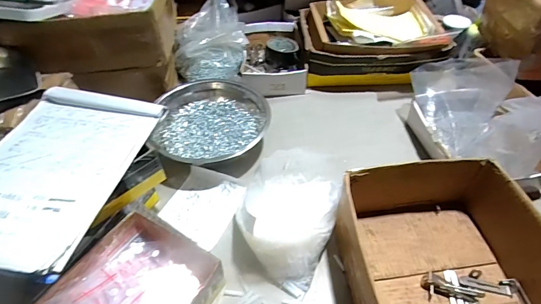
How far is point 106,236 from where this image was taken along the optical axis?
20.79 inches

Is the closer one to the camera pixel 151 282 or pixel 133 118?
pixel 151 282

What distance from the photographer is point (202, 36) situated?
2.841 ft

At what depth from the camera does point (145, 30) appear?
2.236 feet

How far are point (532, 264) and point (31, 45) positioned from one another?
0.926 m

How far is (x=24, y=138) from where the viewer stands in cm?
53.7

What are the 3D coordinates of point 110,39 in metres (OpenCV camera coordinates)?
(-0.321, -0.225, 0.699)

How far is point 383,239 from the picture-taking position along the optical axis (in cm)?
58.2

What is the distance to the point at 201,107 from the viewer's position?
0.793m

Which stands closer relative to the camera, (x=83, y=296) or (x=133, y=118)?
(x=83, y=296)

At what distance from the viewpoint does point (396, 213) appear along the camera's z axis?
2.028ft

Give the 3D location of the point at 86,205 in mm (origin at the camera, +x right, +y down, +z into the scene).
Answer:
(-242, 70, 458)

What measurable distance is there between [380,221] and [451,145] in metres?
0.215

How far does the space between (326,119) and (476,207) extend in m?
0.343

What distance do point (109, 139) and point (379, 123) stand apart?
0.557 meters

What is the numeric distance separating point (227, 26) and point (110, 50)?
28.5 centimetres

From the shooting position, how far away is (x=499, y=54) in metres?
0.726

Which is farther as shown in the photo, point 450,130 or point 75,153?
point 450,130

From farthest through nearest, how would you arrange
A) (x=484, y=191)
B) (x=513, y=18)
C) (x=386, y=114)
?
1. (x=386, y=114)
2. (x=513, y=18)
3. (x=484, y=191)

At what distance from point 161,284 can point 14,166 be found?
0.274m

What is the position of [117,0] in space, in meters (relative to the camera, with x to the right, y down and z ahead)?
(-0.328, -0.326, 0.747)

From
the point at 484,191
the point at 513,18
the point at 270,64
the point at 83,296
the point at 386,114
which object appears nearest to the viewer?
the point at 83,296

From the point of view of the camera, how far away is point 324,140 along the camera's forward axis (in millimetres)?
754
